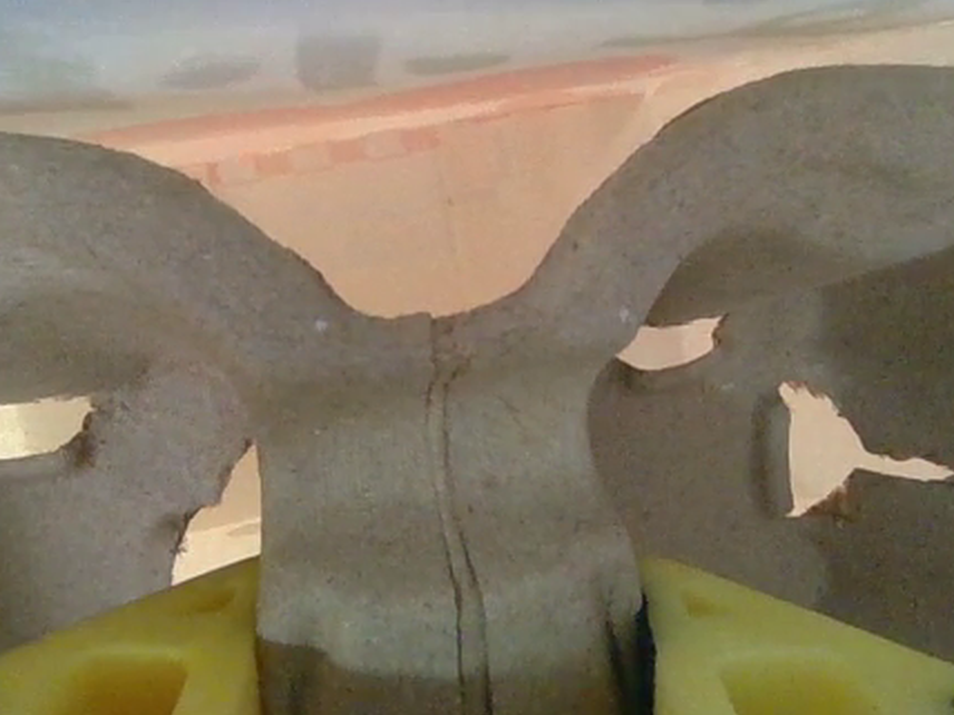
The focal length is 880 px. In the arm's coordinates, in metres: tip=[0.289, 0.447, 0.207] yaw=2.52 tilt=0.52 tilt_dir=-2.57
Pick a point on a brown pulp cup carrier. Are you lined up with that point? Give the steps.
Brown pulp cup carrier: at (435, 410)
Where the gripper would land: (456, 607)
Offset right in the image ≈ -0.005 m
Offset up in the image ≈ 0.024 m
Image right, in the arm's axes = (cos(yaw), sin(yaw)) = (cos(2.52), sin(2.52)) = (-0.813, 0.582)
Image up, in the arm's axes = (-sin(yaw), cos(yaw)) = (-0.582, -0.813)
Move = offset right × image right + offset up × image up = -0.005 × (-0.813, 0.582) + 0.024 × (-0.582, -0.813) = (-0.010, -0.022) m
New position = tip + move = (0.289, 0.447) + (-0.010, -0.022) = (0.279, 0.425) m
Length of the move = √((-0.010)² + (-0.022)²) = 0.024 m
Lined up (within 0.02 m)? 0.024 ≥ 0.02, so no
